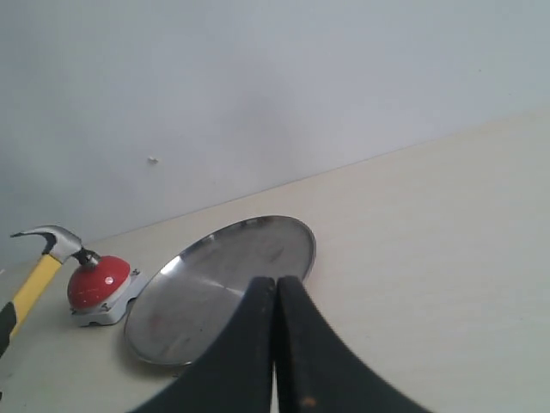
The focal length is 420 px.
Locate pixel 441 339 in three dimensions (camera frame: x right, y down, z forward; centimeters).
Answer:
(13.6, 12.1, 34.7)

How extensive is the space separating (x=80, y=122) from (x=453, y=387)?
69.0cm

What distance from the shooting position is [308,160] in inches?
28.03

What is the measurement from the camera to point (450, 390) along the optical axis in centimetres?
30.8

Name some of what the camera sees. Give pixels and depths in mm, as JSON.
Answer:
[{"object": "red dome", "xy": [98, 281], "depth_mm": 584}, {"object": "plate", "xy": [225, 284], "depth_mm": 541}]

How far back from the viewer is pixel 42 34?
666 mm

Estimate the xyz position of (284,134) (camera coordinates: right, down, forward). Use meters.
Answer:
(0.017, -0.092, 0.693)

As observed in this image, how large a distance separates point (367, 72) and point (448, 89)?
0.12 m

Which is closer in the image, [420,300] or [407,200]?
[420,300]

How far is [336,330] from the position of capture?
0.40 meters

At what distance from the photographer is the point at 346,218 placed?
56.2 centimetres

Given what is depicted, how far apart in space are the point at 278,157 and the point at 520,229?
39.3 centimetres

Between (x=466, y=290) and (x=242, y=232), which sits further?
(x=242, y=232)

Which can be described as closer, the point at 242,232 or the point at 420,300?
the point at 420,300

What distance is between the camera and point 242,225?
631 mm

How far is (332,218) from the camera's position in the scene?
22.74 inches

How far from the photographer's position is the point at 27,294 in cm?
50.5

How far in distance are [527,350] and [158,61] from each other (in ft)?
1.95
